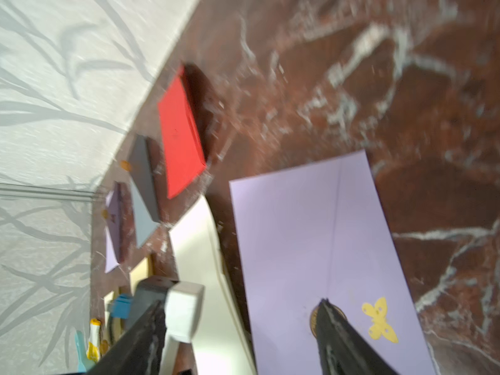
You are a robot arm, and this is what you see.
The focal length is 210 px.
**from the fingertips, is the gold butterfly under 300 millimetres away**
Yes.

**from the fingertips, is the red envelope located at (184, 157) under 600 millimetres away**
Yes.

